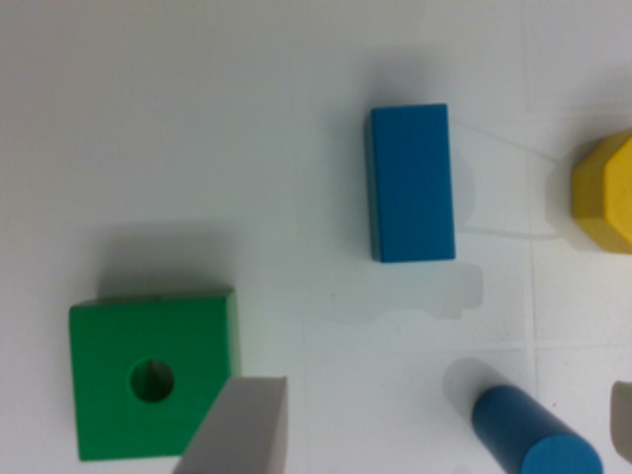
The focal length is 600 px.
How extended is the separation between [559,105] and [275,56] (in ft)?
0.397

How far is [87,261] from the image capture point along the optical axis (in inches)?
10.15

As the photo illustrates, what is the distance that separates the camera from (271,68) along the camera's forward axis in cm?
25.6

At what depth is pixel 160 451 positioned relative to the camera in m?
0.231

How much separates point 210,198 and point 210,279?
0.113 ft

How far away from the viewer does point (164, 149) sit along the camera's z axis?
0.842 ft

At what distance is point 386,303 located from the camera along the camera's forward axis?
25.8 cm

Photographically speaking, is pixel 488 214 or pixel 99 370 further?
pixel 488 214

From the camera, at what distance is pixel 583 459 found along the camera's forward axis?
19.9 centimetres

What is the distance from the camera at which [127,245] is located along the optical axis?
0.845 feet

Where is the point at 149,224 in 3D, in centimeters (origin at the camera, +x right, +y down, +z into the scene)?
(-7.1, -0.5, 25.7)

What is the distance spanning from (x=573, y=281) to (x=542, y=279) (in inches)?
0.52

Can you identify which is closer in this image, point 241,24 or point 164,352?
point 164,352

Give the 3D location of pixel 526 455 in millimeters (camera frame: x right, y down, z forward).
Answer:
(68, 72, 200)

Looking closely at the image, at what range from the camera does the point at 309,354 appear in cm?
25.9

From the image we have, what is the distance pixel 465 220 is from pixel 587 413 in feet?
0.318

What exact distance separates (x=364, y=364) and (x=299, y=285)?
0.143ft

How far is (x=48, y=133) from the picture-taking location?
10.11 inches

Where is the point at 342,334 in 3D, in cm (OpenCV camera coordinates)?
(1.1, 4.2, 25.8)

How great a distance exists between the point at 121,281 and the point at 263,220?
6.6 cm
